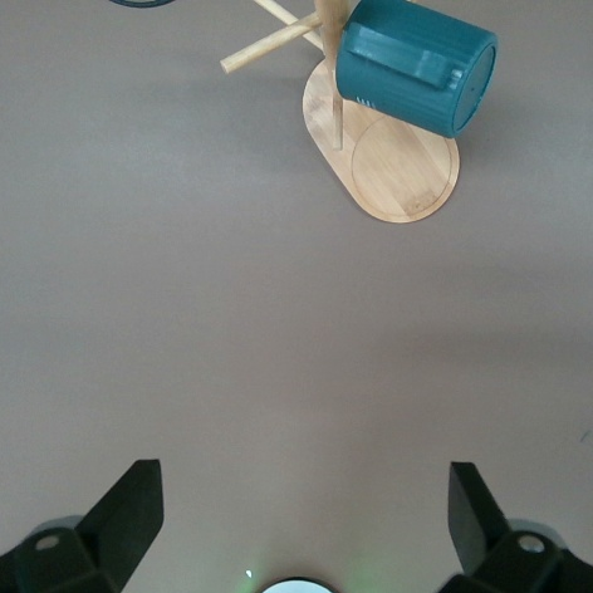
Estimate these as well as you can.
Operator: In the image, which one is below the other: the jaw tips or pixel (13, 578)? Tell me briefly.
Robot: Pixel (13, 578) appears below the jaw tips in the image.
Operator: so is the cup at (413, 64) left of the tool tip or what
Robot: Nope.
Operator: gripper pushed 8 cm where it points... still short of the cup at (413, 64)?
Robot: Yep.
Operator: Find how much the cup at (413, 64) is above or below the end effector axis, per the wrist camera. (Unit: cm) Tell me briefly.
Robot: Estimate: 21.0 cm up.
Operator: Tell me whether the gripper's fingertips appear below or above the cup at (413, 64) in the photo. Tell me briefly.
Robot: In the photo, the gripper's fingertips are below the cup at (413, 64).
